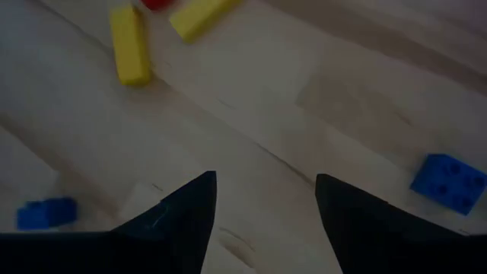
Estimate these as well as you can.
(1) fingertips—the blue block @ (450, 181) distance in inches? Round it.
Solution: 6 inches
